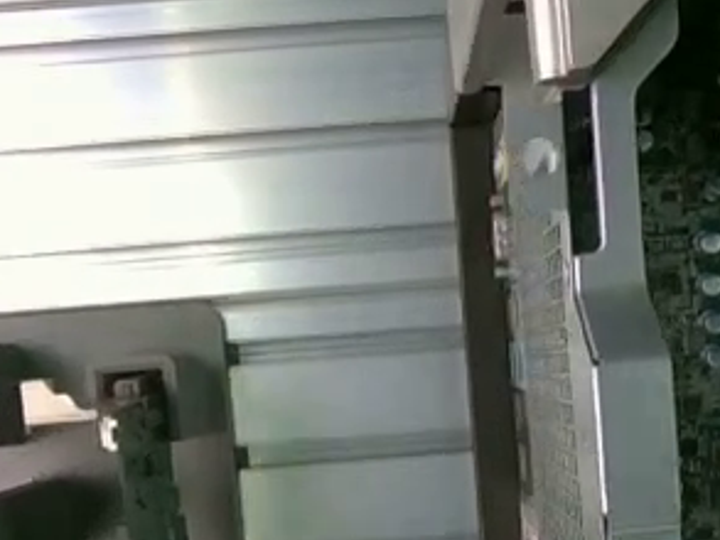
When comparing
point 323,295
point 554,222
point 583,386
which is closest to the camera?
point 583,386

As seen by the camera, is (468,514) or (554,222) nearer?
(554,222)

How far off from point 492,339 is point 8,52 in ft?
0.700

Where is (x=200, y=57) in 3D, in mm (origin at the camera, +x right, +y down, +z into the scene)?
(-59, -79, 382)

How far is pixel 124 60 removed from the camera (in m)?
0.384

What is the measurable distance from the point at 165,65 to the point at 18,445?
15.3 centimetres

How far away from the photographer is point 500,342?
34.9 cm

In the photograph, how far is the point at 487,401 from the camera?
0.348 metres

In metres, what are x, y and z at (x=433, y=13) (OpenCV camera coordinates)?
(0.028, -0.095, 0.377)

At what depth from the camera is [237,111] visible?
379 mm

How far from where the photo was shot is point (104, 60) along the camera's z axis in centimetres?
38.4

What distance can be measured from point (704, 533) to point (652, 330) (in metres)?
0.169

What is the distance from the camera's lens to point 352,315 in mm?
370

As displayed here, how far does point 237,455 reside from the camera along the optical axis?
36.8cm

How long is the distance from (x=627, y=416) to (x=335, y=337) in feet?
0.603

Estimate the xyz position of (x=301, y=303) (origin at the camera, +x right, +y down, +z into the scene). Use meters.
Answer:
(-0.022, 0.013, 0.371)

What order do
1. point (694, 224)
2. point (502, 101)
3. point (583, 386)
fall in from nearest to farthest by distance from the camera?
1. point (583, 386)
2. point (502, 101)
3. point (694, 224)

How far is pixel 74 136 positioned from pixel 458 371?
0.171 meters

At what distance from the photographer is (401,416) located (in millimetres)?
365

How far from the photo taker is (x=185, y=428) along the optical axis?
1.187 feet

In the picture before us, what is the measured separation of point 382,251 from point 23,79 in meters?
0.151

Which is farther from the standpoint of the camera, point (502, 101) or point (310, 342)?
point (310, 342)
